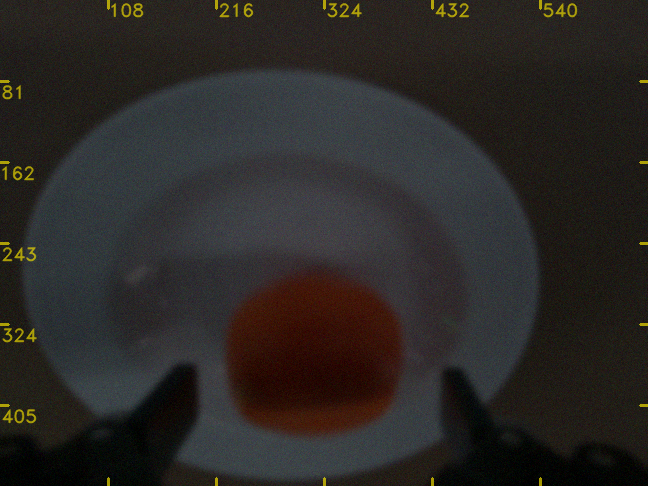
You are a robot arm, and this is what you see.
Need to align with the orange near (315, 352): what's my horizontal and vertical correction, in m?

0.002 meters left, 0.014 meters up

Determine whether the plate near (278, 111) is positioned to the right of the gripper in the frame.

nope

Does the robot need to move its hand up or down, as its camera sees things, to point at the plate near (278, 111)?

up

